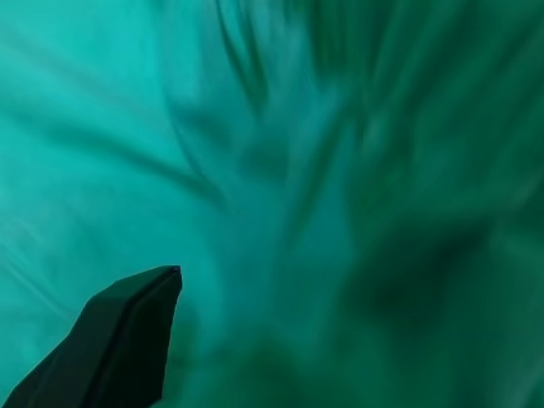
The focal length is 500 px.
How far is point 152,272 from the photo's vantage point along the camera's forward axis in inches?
4.11

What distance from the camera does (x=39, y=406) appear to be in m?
0.066

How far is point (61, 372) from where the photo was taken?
71 mm

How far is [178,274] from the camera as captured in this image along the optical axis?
111 millimetres

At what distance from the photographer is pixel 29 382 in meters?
0.082

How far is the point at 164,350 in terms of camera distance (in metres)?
0.103
